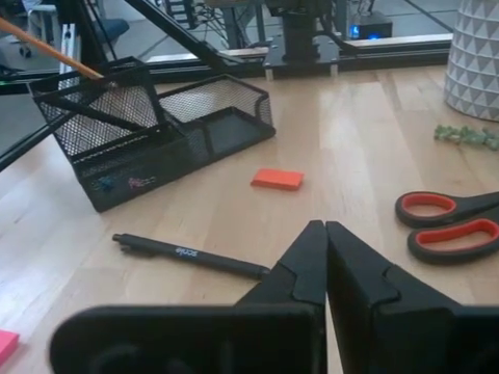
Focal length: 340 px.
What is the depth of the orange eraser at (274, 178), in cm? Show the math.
True size ~ 4.6 cm
Opposite edges: (254, 176), (301, 182)
Size in pixels = sqrt((301 - 254)**2 + (182 - 176)**2) = 47 px
Depth = focal length * true size / size in pixels = 340 * 4.6 / 47 = 33.3 cm
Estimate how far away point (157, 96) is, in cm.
39.8
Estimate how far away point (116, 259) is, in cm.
26.3
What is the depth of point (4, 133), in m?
0.48
